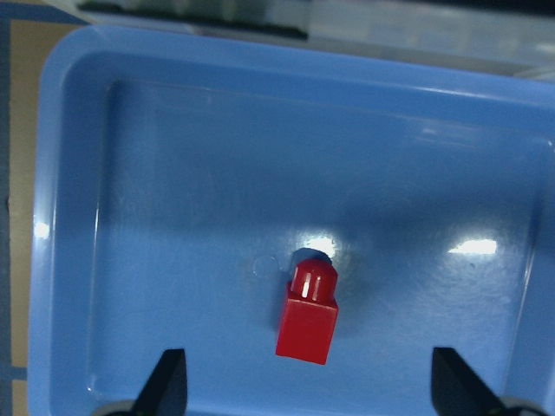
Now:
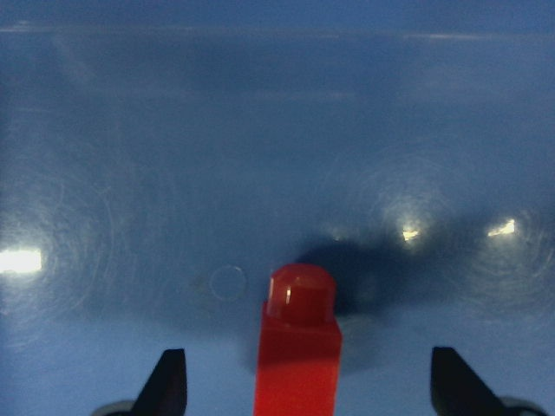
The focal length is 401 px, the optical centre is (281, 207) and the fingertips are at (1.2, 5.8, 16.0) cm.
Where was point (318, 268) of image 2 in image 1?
[327, 263]
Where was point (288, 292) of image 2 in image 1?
[306, 277]
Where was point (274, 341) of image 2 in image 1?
[294, 308]
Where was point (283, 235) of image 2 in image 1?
[305, 238]
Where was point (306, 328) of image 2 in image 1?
[316, 302]
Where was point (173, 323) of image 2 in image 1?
[225, 289]
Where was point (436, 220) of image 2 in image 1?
[410, 240]
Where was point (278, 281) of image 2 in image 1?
[301, 269]
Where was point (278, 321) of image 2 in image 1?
[298, 295]
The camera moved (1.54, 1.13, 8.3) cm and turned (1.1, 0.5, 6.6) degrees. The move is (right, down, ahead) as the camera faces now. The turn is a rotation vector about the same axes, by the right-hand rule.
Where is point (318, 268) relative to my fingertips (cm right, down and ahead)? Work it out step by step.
Same point in image 1: (327, 263)
Lens distortion: small
With the camera's turn undone = (327, 263) rotated by (-1.1, -0.5, -6.6) degrees = (330, 265)
Disparity in x = 330 - 318 = 12 px
Pixels from centre = 330 - 281 = 49 px
Depth = (focal length · move right - pixels from centre · move ahead) / disparity = (401 · 1.54 - 49 · 8.3) / 12 = (617.54 - 406.7) / 12 = 210.84 / 12 = 17.6 cm
Right of the camera = (x - centre x) · depth / focal length = (318 - 281) · 17.6 / 401 = 1.6 cm
Down from the camera = (y - centre y) · depth / focal length = (268 - 207) · 17.6 / 401 = 2.7 cm
Offset = (right, down, depth) - fingertips = (1.6, 2.7, 17.6) - (1.2, 5.8, 16.0) = (0.4, -3.1, 1.6) cm
Between the fingers? no
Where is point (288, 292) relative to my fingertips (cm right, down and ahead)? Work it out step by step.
Same point in image 1: (306, 277)
Lens distortion: small
With the camera's turn undone = (306, 277) rotated by (-1.1, -0.5, -6.6) degrees = (311, 282)
Disparity in x = 311 - 288 = 23 px
Pixels from centre = 311 - 281 = 30 px
Depth = (focal length · move right - pixels from centre · move ahead) / disparity = (401 · 1.54 - 30 · 8.3) / 23 = (617.54 - 249) / 23 = 368.54 / 23 = 16.0 cm
Right of the camera = (x - centre x) · depth / focal length = (288 - 281) · 16.0 / 401 = 0.3 cm
Down from the camera = (y - centre y) · depth / focal length = (292 - 207) · 16.0 / 401 = 3.4 cm
Offset = (right, down, depth) - fingertips = (0.3, 3.4, 16.0) - (1.2, 5.8, 16.0) = (-0.9, -2.4, 0.0) cm
Between the fingers? no
